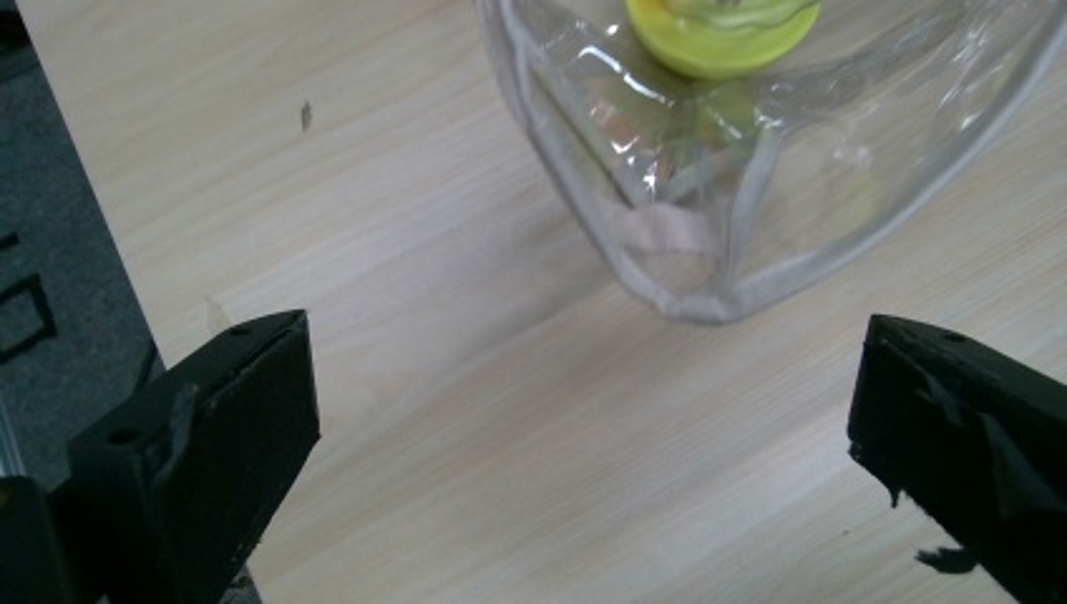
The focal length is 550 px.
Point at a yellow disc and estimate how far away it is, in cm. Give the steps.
Position in the image: (713, 54)
Opposite edges: (639, 39), (798, 42)
Size in pixels = √((798 − 639)² + (42 − 39)²) = 159 px
True size ≈ 6.9 cm
Distance from the camera = focal length × true size ÷ size in pixels = 550 × 6.9 ÷ 159 = 23.9 cm
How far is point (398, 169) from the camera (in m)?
0.270
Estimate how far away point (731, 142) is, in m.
0.264
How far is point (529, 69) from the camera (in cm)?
27.7
